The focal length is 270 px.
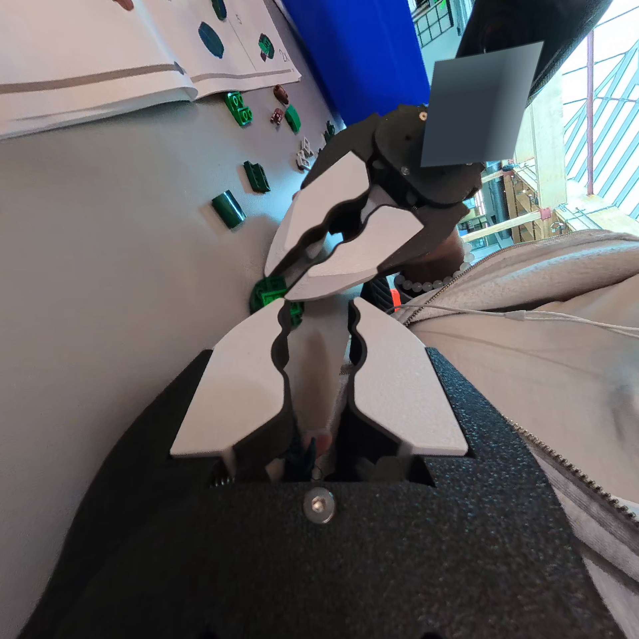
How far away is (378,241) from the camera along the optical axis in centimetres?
15.6

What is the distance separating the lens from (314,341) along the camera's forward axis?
0.188 meters

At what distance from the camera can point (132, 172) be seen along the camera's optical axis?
105mm

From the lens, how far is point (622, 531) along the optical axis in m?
0.115

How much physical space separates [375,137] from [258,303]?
0.124 metres

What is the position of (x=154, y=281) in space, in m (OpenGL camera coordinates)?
(-0.063, 0.015, -0.102)

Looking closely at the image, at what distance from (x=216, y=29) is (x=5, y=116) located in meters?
0.161

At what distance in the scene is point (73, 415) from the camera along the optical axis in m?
0.074

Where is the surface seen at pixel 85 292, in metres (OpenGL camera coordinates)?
(-0.073, 0.009, -0.083)

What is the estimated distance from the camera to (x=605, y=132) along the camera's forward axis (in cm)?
442.4

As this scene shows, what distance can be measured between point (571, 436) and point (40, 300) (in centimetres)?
27.8

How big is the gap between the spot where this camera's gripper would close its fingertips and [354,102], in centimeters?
32.0

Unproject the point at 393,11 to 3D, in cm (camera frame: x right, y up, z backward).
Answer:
(7.2, 29.9, -26.0)

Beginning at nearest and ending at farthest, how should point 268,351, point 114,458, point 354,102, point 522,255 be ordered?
point 114,458, point 268,351, point 522,255, point 354,102

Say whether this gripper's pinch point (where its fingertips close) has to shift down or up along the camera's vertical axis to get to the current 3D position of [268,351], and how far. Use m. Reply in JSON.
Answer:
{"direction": "down", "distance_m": 0.020}

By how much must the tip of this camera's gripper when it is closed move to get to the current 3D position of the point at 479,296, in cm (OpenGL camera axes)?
(17.6, 1.7, -15.1)

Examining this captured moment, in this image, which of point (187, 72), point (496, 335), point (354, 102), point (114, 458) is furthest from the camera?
point (354, 102)

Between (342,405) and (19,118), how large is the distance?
20.3 cm

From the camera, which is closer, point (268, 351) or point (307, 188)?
point (268, 351)

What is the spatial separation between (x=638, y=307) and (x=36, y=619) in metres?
0.348

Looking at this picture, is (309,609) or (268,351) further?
(268,351)

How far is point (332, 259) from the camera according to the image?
5.96 inches

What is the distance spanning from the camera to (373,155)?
0.555 feet

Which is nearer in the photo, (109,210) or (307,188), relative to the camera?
(109,210)

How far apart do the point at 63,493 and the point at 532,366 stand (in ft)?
0.941

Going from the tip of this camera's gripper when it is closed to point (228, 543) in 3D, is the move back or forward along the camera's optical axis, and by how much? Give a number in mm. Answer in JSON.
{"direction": "back", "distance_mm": 99}

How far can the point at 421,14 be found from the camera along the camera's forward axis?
159.69 inches
